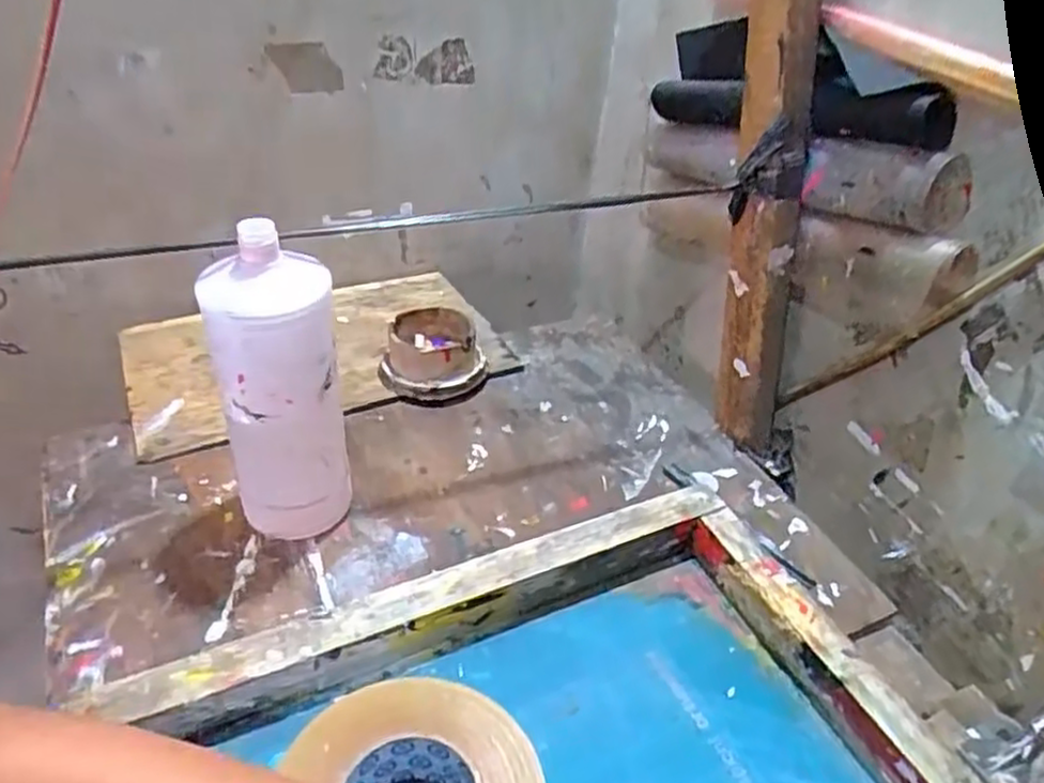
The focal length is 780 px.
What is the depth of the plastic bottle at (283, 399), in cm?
53.3
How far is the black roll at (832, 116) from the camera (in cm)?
60.9
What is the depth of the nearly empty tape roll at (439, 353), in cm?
73.7
